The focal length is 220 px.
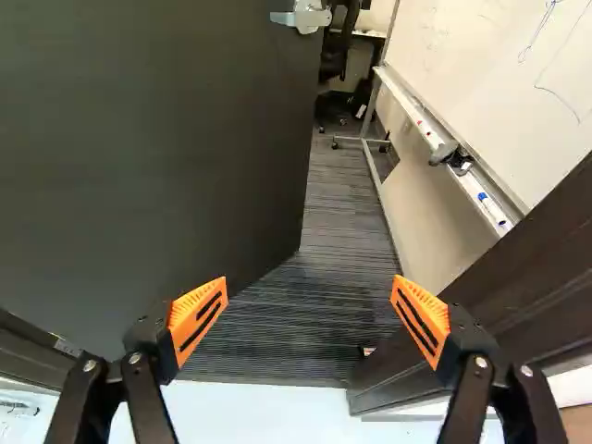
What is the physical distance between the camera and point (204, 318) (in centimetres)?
15.5

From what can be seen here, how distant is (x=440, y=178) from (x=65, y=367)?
1.627m

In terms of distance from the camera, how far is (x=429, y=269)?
3.502ft

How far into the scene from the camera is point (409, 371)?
1.582 feet

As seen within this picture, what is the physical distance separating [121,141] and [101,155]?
0.050 m

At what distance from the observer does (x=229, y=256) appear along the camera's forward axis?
0.916 m

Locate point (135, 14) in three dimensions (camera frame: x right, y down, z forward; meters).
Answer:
(-0.294, -0.380, 0.367)

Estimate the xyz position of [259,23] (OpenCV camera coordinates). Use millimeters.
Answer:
(-104, -486, 505)

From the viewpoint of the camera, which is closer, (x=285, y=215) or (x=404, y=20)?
(x=285, y=215)

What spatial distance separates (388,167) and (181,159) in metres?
1.826

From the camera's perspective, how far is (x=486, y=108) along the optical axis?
68.4 centimetres

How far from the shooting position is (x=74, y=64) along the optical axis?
35.2 cm

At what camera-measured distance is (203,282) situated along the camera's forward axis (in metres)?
0.900

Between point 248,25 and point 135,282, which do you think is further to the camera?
point 135,282

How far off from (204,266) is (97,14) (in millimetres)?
713

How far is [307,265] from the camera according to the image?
1.241 meters

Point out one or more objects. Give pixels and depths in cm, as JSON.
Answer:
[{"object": "smooth silver metal lever handle", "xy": [304, 17], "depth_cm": 47.4}]

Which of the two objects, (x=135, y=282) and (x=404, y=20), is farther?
(x=404, y=20)
